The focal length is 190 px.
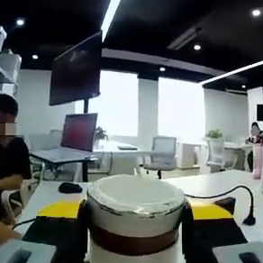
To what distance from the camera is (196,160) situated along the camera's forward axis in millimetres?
4686

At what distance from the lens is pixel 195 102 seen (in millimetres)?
5783

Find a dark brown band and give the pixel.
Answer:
[134,243]

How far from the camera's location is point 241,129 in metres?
5.756

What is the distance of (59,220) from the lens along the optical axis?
8.1 centimetres

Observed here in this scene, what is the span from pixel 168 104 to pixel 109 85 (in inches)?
72.60

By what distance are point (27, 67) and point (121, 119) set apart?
9.284 ft

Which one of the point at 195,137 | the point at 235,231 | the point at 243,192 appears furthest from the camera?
the point at 195,137

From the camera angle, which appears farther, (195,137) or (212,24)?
(195,137)

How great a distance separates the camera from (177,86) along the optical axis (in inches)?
221.94

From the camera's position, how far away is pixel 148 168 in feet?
10.716

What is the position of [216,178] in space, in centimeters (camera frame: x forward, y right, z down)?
(96.5, 47.1, 27.0)

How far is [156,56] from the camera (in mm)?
4204

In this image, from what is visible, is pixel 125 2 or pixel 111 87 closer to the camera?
pixel 125 2

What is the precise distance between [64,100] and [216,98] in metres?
5.732

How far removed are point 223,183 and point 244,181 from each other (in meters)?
0.126

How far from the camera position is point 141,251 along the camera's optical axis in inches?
3.42

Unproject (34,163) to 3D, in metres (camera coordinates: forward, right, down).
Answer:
(2.166, -1.219, 0.424)
